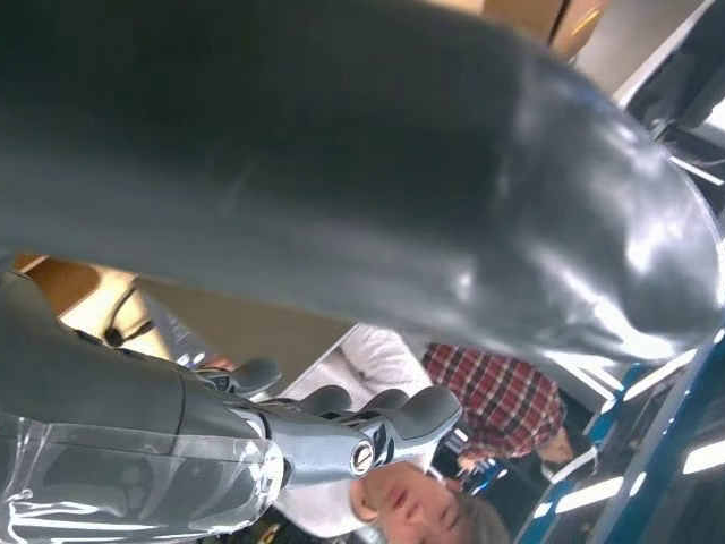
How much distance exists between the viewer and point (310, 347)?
379 millimetres

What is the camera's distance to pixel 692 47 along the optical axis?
0.893 metres

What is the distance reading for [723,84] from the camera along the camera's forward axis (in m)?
0.893

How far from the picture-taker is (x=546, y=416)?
85.86 inches

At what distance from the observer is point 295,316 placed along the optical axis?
40.6cm

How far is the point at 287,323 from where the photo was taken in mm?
403

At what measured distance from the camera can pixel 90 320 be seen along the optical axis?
1.633ft

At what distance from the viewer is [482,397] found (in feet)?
7.286

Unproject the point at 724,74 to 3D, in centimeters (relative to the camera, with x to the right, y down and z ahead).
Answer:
(63.3, -34.6, 88.1)

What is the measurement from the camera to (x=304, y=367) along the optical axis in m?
0.365
